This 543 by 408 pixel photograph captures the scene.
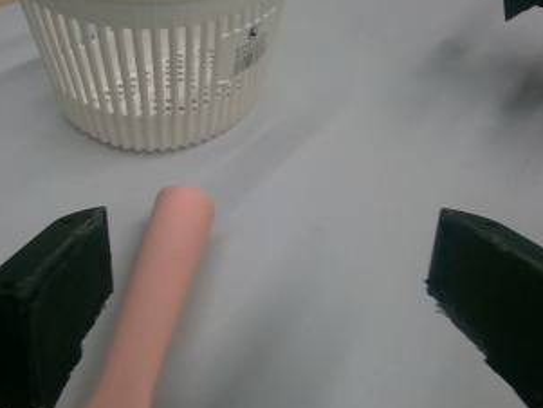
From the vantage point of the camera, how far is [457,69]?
360 millimetres

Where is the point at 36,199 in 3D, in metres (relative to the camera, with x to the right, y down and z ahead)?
(-0.129, -0.002, 0.204)

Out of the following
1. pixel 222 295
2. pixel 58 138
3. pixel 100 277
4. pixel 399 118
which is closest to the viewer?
pixel 100 277

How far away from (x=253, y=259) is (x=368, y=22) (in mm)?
296

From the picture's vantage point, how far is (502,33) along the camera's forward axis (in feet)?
1.376

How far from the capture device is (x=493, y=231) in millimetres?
83

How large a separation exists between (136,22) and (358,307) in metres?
0.170

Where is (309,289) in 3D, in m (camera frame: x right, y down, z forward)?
(0.019, 0.043, 0.200)

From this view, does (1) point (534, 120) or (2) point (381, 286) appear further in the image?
(1) point (534, 120)

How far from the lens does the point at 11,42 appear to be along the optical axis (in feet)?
0.943

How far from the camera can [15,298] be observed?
58 millimetres

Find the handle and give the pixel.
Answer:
[166, 282]

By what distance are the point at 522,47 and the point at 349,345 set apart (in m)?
0.374

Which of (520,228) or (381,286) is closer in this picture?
(381,286)

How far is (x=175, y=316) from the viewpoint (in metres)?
0.161

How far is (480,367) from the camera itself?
192mm

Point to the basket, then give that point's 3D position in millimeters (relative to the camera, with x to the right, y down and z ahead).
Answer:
[152, 67], at (-61, -70, 196)

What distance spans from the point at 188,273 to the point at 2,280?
112 mm

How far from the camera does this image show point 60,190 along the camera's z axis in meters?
0.210
